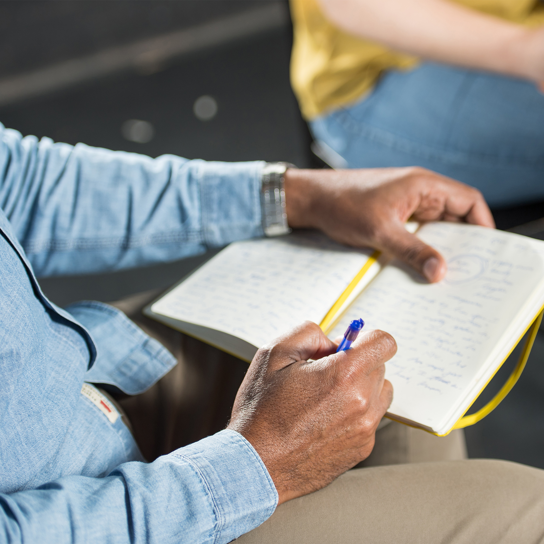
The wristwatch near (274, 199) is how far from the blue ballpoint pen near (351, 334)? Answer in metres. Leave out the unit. 0.196
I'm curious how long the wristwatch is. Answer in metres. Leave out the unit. 0.065
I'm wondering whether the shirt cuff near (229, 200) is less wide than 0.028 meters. no
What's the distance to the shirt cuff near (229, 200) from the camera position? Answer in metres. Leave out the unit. 0.694
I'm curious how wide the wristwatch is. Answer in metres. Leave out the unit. 0.021
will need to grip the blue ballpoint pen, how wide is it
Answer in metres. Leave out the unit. 0.008
